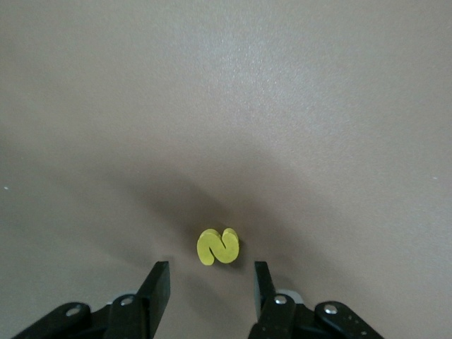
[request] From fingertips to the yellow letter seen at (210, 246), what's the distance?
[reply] Roughly 0.019 m.
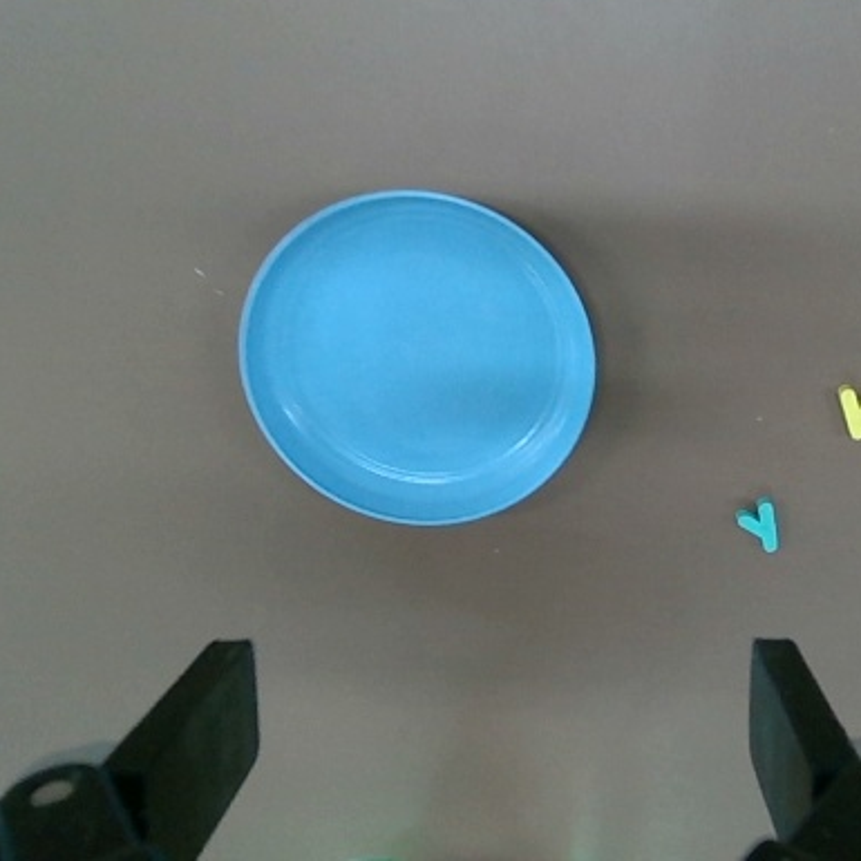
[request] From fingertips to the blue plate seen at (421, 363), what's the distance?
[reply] Roughly 0.348 m.
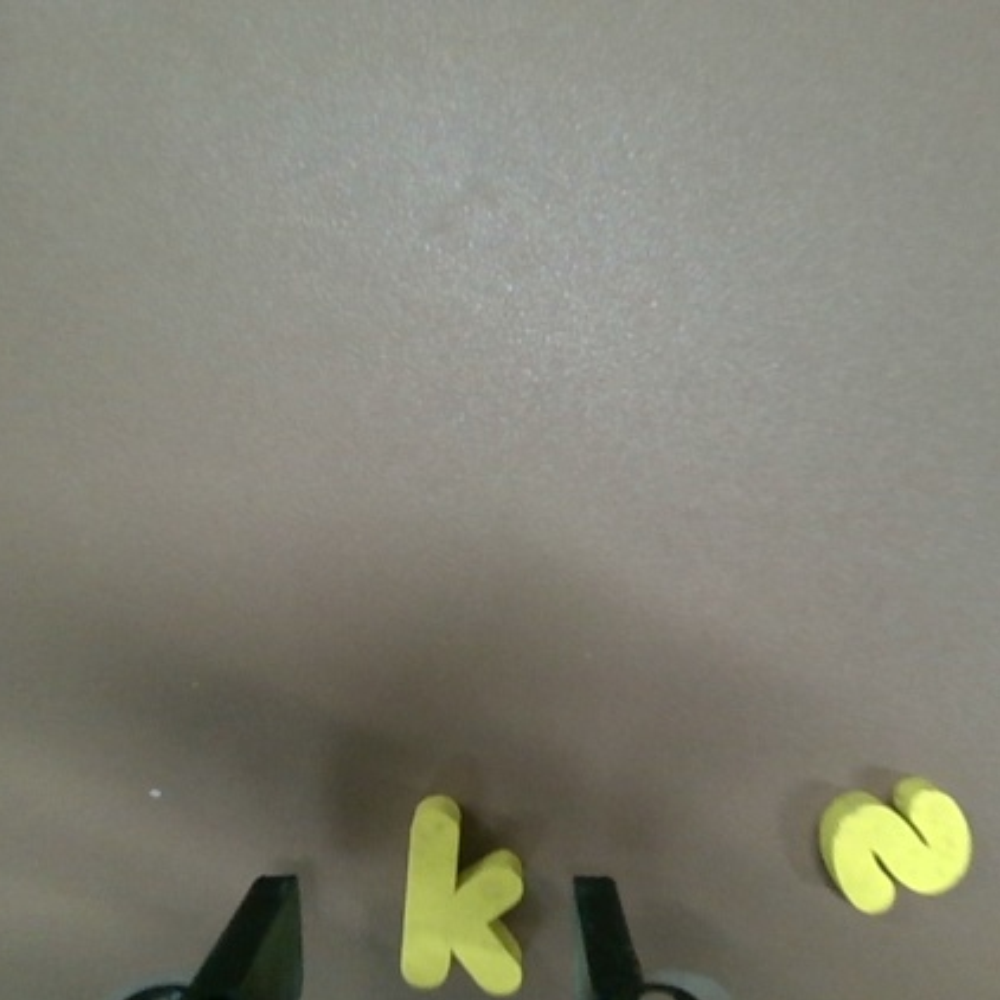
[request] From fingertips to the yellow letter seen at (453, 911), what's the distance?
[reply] Roughly 0.005 m.
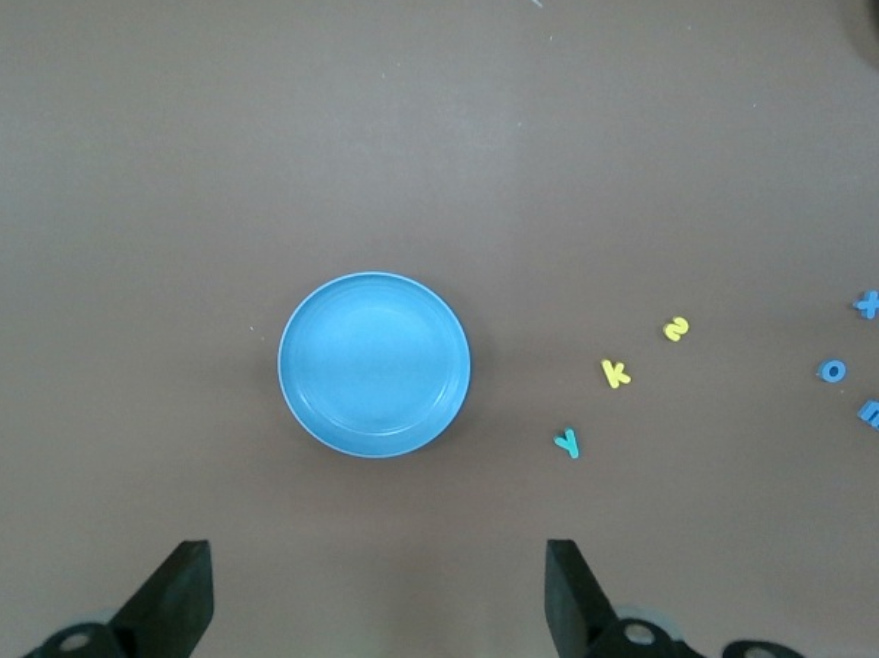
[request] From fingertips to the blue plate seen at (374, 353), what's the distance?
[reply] Roughly 0.439 m.
